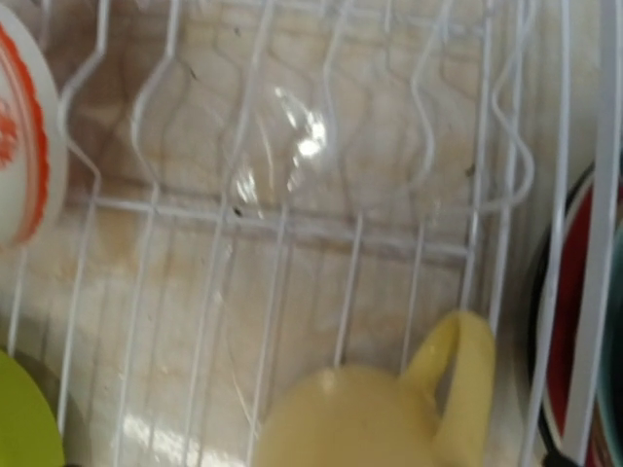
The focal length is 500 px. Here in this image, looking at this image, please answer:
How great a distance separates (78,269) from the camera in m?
0.233

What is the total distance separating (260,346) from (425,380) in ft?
0.270

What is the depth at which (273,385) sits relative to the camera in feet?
0.744

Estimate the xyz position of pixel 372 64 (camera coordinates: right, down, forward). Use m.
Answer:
(0.034, -0.086, 0.245)

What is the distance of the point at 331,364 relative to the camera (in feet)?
0.746

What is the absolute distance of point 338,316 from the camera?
0.755ft

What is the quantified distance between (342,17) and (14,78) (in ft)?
0.546

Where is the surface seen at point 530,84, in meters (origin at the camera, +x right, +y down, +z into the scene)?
(0.117, -0.079, 0.242)

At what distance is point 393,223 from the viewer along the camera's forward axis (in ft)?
0.770

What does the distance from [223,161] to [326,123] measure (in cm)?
5.4

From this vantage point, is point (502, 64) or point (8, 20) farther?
point (502, 64)

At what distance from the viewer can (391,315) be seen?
9.03 inches

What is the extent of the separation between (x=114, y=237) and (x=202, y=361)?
75mm

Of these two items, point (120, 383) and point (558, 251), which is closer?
point (558, 251)

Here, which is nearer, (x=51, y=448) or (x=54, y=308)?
(x=51, y=448)

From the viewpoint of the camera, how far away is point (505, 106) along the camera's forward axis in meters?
0.240

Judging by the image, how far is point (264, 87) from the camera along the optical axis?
9.65 inches
